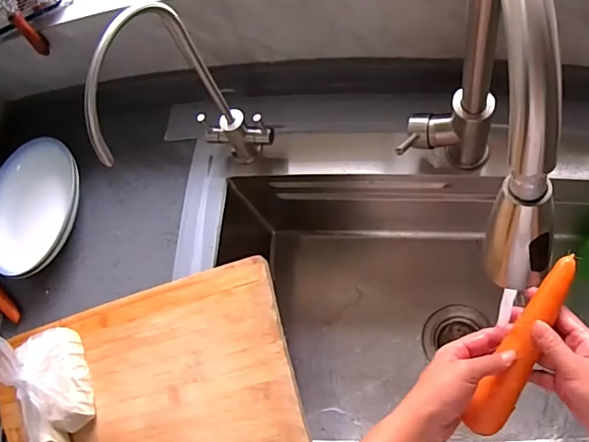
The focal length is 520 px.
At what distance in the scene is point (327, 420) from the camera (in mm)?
763

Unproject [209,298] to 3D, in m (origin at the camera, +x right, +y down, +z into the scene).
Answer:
(-0.105, 0.088, 0.617)

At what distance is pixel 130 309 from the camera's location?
640mm

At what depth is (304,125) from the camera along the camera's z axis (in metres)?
0.76

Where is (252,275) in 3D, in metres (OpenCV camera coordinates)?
(-0.050, 0.062, 0.608)

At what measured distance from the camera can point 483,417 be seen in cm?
45.7

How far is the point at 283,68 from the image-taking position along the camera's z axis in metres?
0.69

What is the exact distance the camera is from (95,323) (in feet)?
2.12

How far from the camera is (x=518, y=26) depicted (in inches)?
9.07

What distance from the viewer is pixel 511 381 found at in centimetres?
44.1

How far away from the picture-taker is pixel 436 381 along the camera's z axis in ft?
1.37

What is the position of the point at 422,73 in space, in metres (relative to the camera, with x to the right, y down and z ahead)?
(0.162, -0.198, 0.661)
